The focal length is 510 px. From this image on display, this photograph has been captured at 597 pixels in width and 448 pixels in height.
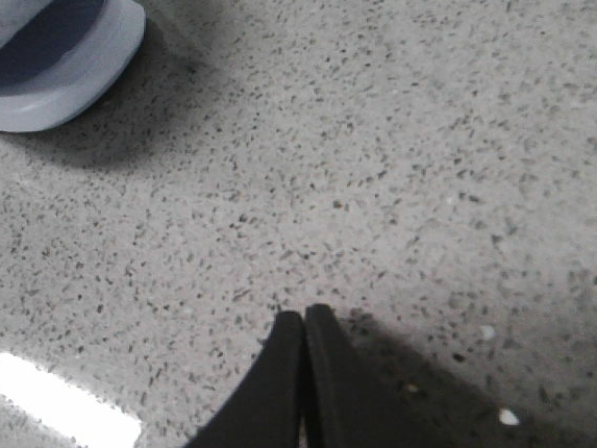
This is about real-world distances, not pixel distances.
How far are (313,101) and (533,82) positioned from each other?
0.068 meters

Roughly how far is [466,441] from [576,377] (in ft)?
0.088

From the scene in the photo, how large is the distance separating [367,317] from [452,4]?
0.347ft

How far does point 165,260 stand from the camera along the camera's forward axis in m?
0.169

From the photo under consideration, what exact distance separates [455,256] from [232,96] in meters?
0.105

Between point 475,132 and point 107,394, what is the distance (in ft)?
0.432

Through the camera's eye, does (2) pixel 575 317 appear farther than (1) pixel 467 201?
No

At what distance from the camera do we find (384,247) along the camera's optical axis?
0.138m

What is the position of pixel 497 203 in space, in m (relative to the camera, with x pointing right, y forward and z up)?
(0.051, 0.130, 0.005)

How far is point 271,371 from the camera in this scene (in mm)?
88

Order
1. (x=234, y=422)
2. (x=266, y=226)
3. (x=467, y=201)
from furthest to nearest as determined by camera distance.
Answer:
(x=266, y=226), (x=467, y=201), (x=234, y=422)

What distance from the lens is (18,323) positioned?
18.5 cm

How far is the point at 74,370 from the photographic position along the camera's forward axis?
0.165m

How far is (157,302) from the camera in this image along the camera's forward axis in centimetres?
16.3

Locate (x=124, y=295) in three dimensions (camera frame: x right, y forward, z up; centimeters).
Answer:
(-5.7, 17.0, -2.3)

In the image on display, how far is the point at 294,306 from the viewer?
142 mm

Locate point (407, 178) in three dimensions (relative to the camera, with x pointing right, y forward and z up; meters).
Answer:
(0.031, 0.144, 0.013)

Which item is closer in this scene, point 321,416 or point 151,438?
point 321,416

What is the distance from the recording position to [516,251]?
0.123 m

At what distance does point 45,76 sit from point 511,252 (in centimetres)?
17.7

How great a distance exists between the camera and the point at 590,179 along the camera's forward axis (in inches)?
4.85

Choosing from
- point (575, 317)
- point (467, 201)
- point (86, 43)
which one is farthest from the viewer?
point (86, 43)

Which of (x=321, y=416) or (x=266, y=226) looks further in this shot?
(x=266, y=226)
